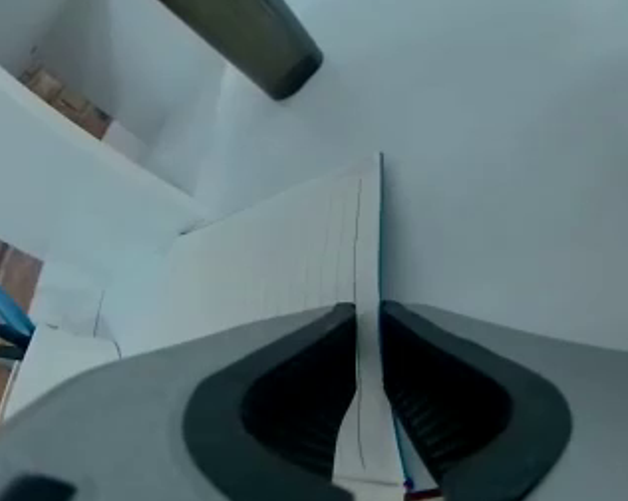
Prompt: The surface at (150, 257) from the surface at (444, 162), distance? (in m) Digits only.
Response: 0.290

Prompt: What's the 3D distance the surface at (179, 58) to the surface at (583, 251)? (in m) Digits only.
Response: 0.478

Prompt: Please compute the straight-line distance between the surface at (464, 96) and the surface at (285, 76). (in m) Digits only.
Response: 0.159

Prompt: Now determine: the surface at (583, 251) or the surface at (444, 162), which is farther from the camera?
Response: surface at (444, 162)

